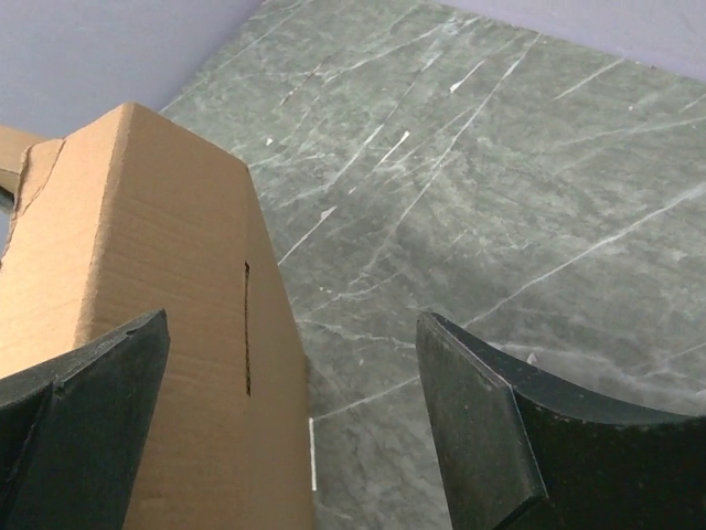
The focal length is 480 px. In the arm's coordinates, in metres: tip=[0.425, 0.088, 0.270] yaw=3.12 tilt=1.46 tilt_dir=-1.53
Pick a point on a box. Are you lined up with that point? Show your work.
Box: pixel (138, 237)
Spot straight below the gripper: (490, 460)
Offset right in the image ~ -0.056 m
Offset up in the image ~ 0.040 m
Image right, in the arm's axes = (cos(yaw), sin(yaw)) = (cos(3.12), sin(3.12)) = (-1.000, 0.022)
Image up, in the arm's axes = (-sin(yaw), cos(yaw)) = (-0.022, -1.000)
Move = offset right * image right + offset up * image up = -0.056 * (-1.000, 0.022) + 0.040 * (-0.022, -1.000) = (0.055, -0.041) m
New position = tip + move = (0.425, 0.088) + (0.055, -0.041) = (0.480, 0.047) m
Length of the move = sqrt(0.055**2 + (-0.041)**2) = 0.069 m
Lined up (within 0.02 m)? 0.069 >= 0.02, so no
